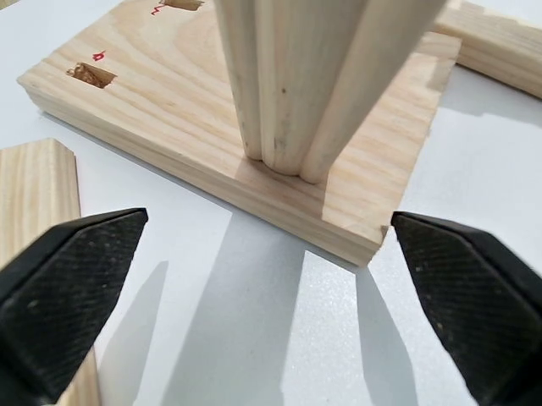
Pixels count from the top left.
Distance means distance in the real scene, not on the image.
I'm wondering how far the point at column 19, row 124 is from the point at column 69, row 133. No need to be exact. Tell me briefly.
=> Looks like 0.04 meters.
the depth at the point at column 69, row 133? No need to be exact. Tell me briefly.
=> Close to 0.17 meters.
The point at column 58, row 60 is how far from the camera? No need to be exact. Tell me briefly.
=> 0.16 meters or so.
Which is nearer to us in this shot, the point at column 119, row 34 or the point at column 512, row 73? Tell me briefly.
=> Closer: the point at column 119, row 34
